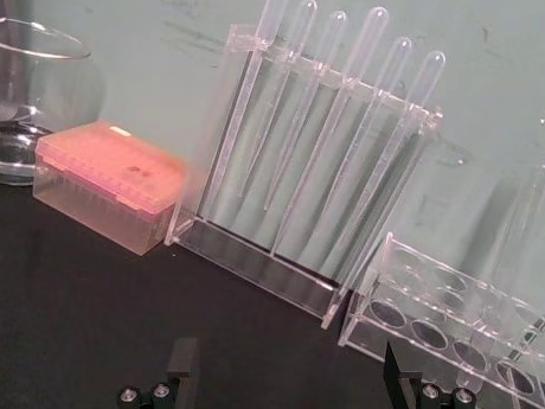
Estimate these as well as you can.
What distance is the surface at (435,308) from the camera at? Approximately 339 millimetres.
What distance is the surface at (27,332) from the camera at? Approximately 273 millimetres.
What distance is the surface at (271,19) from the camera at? Approximately 365 millimetres.
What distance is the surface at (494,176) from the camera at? Approximately 367 millimetres.
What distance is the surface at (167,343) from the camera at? Approximately 304 millimetres.
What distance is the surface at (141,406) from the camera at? Approximately 134 millimetres.
